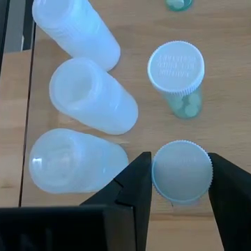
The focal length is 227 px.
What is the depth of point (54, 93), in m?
0.115
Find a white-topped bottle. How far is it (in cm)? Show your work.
Location: (181, 173)
Edge pixels: (182, 140), (182, 204)
Size in the image = 204 - 140 = 64 px
Physical size ≈ 2.7 cm
Depth = focal length * physical size / size in the image = 227 * 2.7 / 64 = 9.6 cm
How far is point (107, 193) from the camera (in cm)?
6.9
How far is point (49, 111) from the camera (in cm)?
18.7
